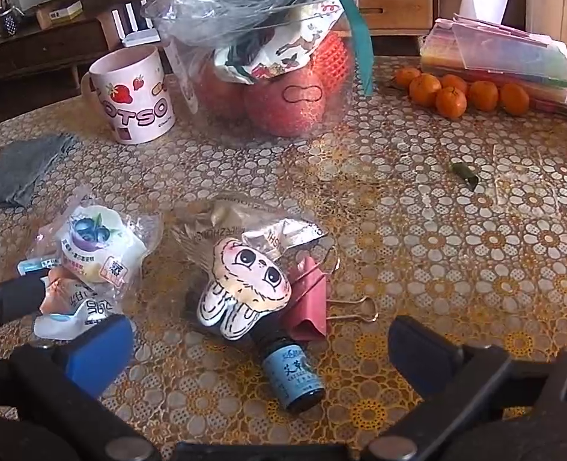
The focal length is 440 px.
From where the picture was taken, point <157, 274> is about 33.0 centimetres away.
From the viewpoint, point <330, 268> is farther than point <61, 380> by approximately 24.6 centimetres.
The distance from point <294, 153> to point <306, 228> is 12.1 centimetres.
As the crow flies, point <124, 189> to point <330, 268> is 22.5 centimetres.
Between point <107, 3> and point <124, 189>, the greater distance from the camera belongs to point <107, 3>.
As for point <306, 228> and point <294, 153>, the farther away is point <294, 153>.
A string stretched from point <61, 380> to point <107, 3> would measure 202.4 centimetres.
